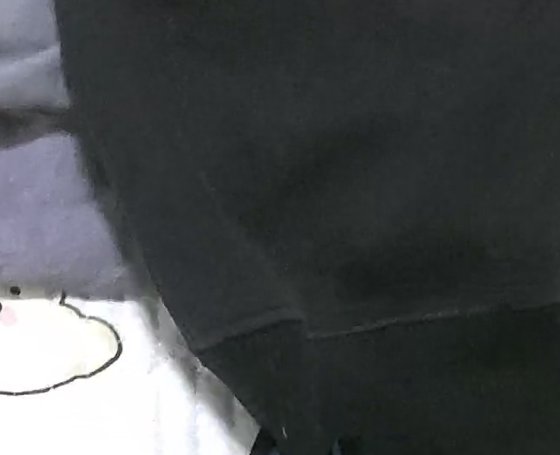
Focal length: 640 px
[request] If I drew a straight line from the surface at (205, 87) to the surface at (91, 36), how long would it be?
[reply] 3.7 centimeters
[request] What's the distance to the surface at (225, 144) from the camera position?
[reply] 17.6 centimeters
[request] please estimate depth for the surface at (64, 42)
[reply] 17.2 centimeters
